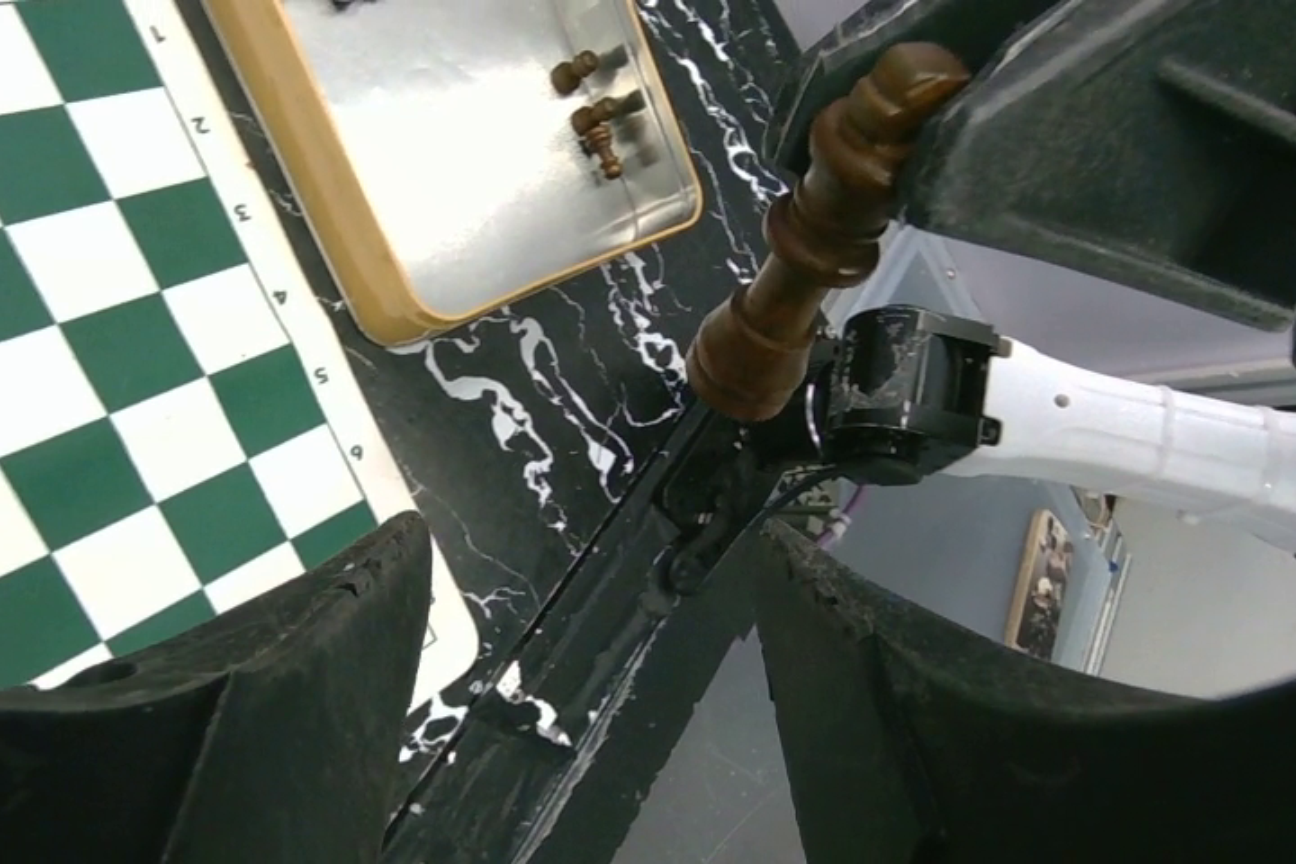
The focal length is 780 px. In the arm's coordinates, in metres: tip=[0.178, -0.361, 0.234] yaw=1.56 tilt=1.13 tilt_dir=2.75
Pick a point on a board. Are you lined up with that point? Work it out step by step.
Board: at (119, 449)
Going straight down, the gripper lands at: (269, 531)
Offset right in the image ≈ -0.055 m
Offset up in the image ≈ 0.030 m
Image right, in the arm's axes = (cos(yaw), sin(yaw)) = (cos(1.56), sin(1.56)) = (0.011, 1.000)
Image up, in the arm's axes = (-sin(yaw), cos(yaw)) = (-1.000, 0.011)
Move = offset right × image right + offset up × image up = -0.055 × (0.011, 1.000) + 0.030 × (-1.000, 0.011) = (-0.031, -0.055) m
Target = tip + move = (0.178, -0.361) + (-0.031, -0.055) = (0.147, -0.416) m
Length of the move = √((-0.031)² + (-0.055)²) = 0.063 m
Lined up (within 0.02 m)? 0.063 ≥ 0.02, so no
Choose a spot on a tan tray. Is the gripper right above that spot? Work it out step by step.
Tan tray: at (459, 198)
Going straight down, the gripper lands at: (269, 531)
Offset right in the image ≈ 0.079 m
Offset up in the image ≈ 0.162 m
Image right, in the arm's axes = (cos(yaw), sin(yaw)) = (cos(1.56), sin(1.56)) = (0.011, 1.000)
Image up, in the arm's axes = (-sin(yaw), cos(yaw)) = (-1.000, 0.011)
Move = offset right × image right + offset up × image up = 0.079 × (0.011, 1.000) + 0.162 × (-1.000, 0.011) = (-0.161, 0.081) m
Target = tip + move = (0.178, -0.361) + (-0.161, 0.081) = (0.017, -0.280) m
Length of the move = √((-0.161)² + 0.081²) = 0.180 m
Lined up (within 0.02 m)? 0.180 ≥ 0.02, so no
